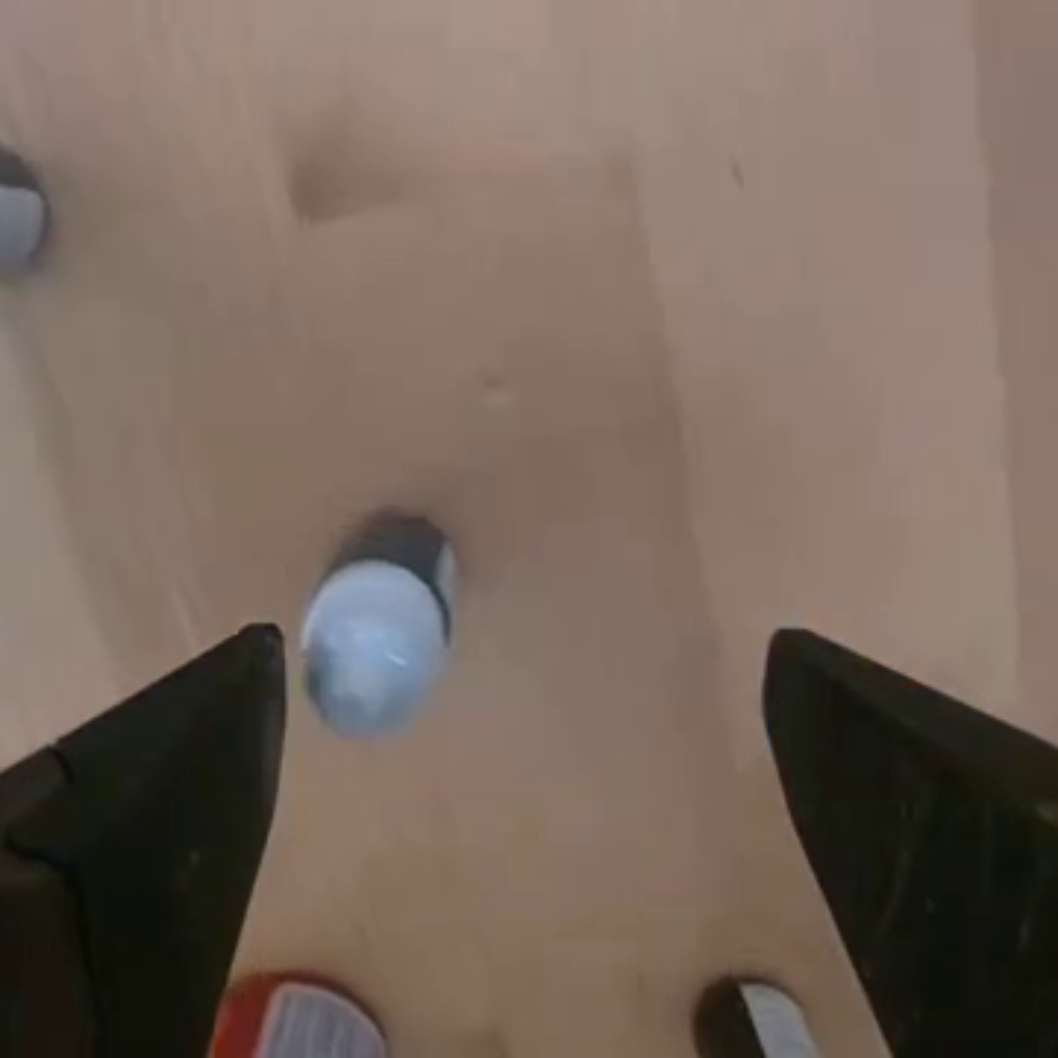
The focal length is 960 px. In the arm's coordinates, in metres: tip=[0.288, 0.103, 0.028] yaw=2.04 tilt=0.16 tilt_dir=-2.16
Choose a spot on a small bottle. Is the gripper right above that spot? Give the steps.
Small bottle: pixel (377, 624)
Where the gripper would land: (539, 594)
Offset right in the picture ≈ -0.020 m
Offset up in the picture ≈ 0.007 m (measured parallel to the ground, though from here the point appears below the landing spot)
Picture right, in the arm's axes = (cos(yaw), sin(yaw)) = (cos(2.04), sin(2.04)) = (-0.452, 0.892)
Picture up, in the arm's axes = (-sin(yaw), cos(yaw)) = (-0.892, -0.452)
Move = offset right × picture right + offset up × picture up = -0.020 × (-0.452, 0.892) + 0.007 × (-0.892, -0.452) = (0.003, -0.021) m
Goal = tip + move = (0.288, 0.103) + (0.003, -0.021) = (0.291, 0.082) m
Length of the move = √(0.003² + (-0.021)²) = 0.021 m
Lined up (within 0.02 m)? 0.021 ≥ 0.02, so no
